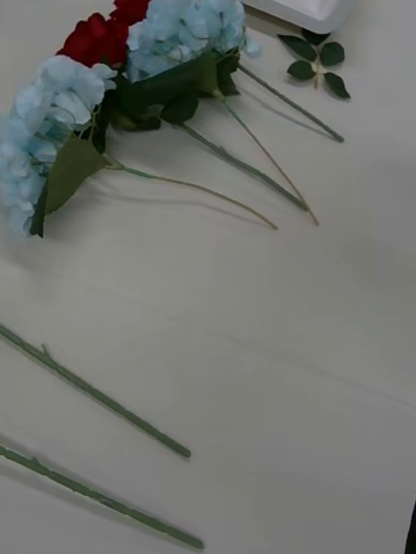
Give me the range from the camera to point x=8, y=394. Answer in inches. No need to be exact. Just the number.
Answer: 16
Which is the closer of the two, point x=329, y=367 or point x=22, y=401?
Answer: point x=22, y=401
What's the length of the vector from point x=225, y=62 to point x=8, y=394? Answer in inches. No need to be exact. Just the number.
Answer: 16
